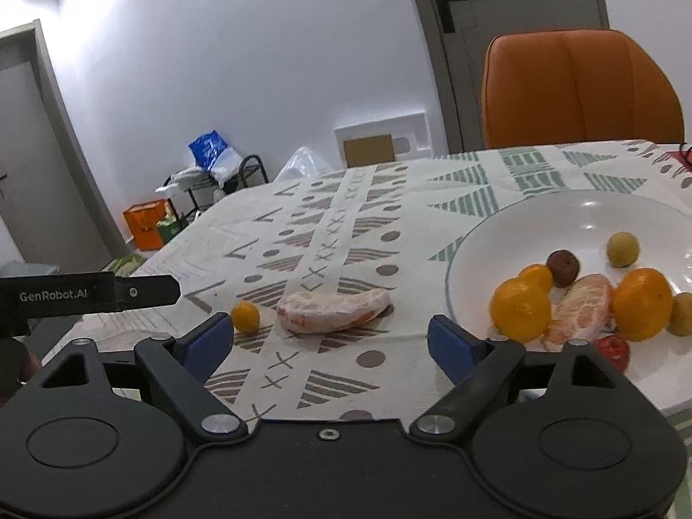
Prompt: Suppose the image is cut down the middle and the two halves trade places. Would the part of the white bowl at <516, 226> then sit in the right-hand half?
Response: no

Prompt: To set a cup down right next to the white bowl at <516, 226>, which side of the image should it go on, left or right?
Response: right

